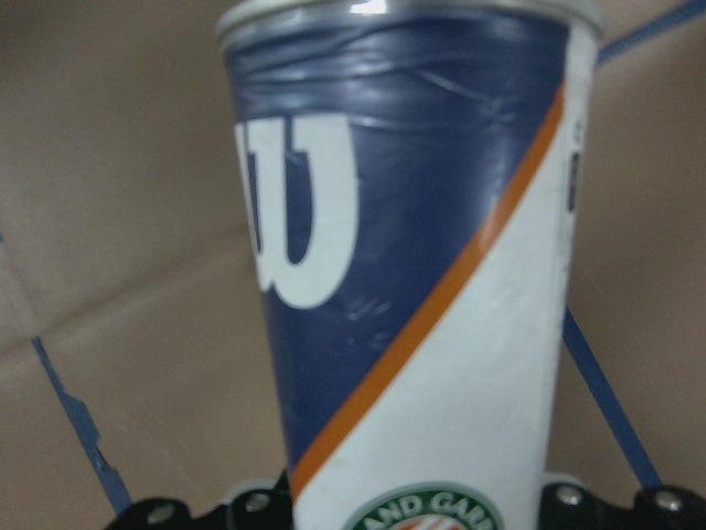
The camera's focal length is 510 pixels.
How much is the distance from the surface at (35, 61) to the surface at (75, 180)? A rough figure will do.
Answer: The segment joining the surface at (35, 61) and the surface at (75, 180) has a length of 7 cm.
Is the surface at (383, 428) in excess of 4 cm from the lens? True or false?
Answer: true
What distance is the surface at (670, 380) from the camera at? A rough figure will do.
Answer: From the lens, the surface at (670, 380) is about 25 cm away.
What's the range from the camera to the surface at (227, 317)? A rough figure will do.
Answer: In this image, the depth of the surface at (227, 317) is roughly 26 cm.
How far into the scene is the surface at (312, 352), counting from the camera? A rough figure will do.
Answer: The camera's distance to the surface at (312, 352) comes out to 10 cm.
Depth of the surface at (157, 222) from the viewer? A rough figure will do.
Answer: The surface at (157, 222) lies at roughly 26 cm from the camera.
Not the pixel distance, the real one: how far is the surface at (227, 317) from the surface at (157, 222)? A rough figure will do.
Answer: The surface at (227, 317) and the surface at (157, 222) sit about 6 cm from each other.
